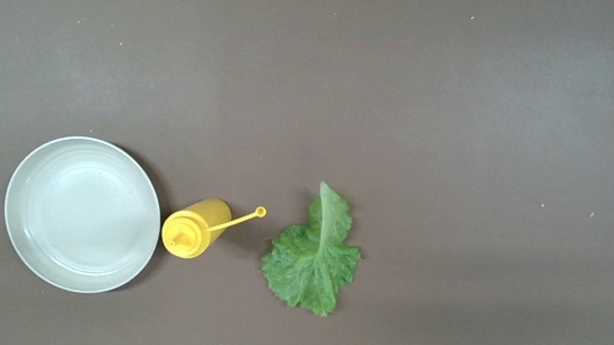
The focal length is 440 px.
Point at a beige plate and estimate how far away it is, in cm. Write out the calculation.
Position in the image: (82, 214)
Opposite edges: (25, 158), (140, 272)
Size in the image = √((140 - 25)² + (272 - 158)²) = 162 px
Real size ≈ 20.1 cm
Distance from the camera = focal length × real size / size in the image = 440 × 20.1 / 162 = 54.6 cm
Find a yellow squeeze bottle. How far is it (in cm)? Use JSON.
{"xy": [192, 231], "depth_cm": 41.3}
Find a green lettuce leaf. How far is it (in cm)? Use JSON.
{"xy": [314, 257], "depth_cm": 54.1}
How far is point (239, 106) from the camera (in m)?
0.546
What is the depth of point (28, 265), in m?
0.556
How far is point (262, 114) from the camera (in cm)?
54.6
